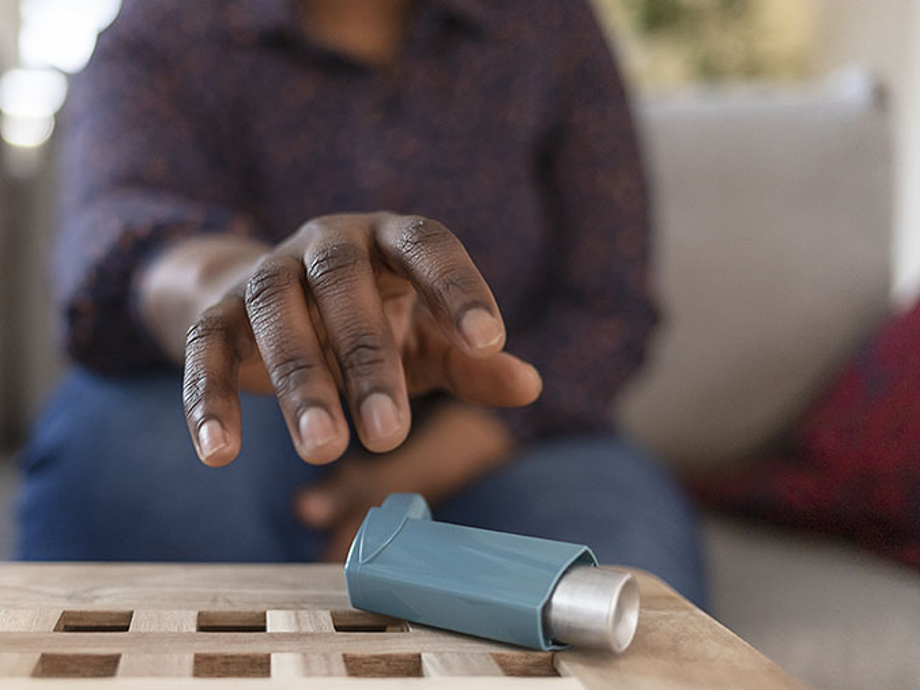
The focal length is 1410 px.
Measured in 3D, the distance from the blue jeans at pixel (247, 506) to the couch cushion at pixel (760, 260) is 74 cm.
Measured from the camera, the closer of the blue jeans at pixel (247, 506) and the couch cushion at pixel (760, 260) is the blue jeans.
